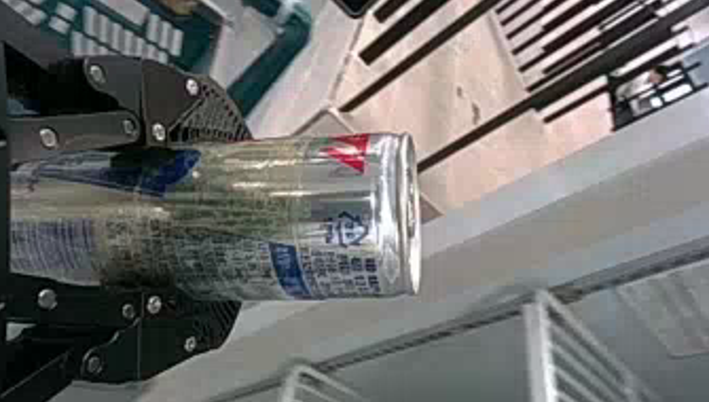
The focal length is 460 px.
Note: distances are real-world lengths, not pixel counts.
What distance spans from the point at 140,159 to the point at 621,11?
12.529 feet

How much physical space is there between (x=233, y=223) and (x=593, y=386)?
12.85 inches

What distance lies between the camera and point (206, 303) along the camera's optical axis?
0.514 feet

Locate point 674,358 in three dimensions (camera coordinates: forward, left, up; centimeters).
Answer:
(38.5, -28.9, -14.3)

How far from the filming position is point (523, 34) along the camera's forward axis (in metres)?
3.693

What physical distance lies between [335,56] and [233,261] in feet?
4.492

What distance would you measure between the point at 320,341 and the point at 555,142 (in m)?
2.593

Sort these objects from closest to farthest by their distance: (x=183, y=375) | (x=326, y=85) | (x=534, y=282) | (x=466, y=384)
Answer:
1. (x=534, y=282)
2. (x=466, y=384)
3. (x=183, y=375)
4. (x=326, y=85)

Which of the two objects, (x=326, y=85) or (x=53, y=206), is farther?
(x=326, y=85)

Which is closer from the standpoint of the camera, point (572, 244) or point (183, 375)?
point (572, 244)

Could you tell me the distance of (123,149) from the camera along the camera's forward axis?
0.470 ft

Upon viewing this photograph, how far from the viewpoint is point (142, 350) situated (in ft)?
0.430

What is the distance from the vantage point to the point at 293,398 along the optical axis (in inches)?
18.45

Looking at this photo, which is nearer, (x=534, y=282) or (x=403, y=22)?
(x=534, y=282)

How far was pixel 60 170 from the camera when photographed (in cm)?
15.7

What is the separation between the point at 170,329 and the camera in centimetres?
14.2

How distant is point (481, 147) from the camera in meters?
1.790

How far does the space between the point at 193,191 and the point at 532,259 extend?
254mm

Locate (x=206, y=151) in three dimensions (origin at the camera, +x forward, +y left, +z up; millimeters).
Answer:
(151, 46, 16)

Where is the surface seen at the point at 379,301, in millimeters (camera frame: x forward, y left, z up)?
(395, -23, -87)

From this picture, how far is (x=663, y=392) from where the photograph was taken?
0.433 m

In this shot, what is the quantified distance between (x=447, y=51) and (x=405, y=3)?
0.544m

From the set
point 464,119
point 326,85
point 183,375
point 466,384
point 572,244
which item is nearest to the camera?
point 572,244
